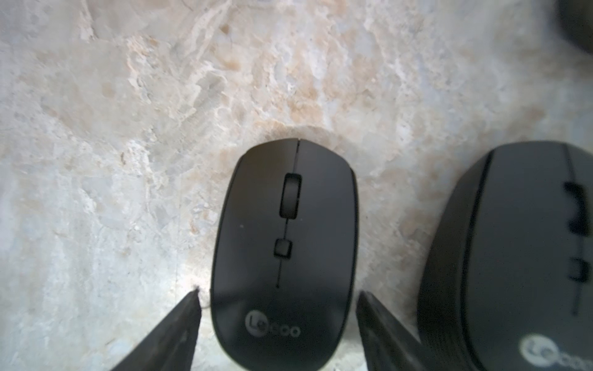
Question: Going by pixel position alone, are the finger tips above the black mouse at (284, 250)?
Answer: no

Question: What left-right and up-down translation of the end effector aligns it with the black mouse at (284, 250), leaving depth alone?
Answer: left by 1 mm / up by 31 mm

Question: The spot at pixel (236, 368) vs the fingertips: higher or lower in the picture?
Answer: lower

